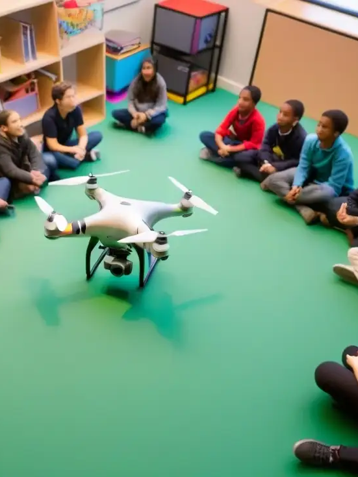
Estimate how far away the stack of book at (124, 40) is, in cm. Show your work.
Opposite edges: (105, 42), (140, 42)
Actual size ≈ 32.3 cm
Apparent size = 140 - 105 = 35 px
Focal length ≈ 490 px
Depth = focal length × actual size / apparent size = 490 × 32.3 / 35 = 452.2 cm
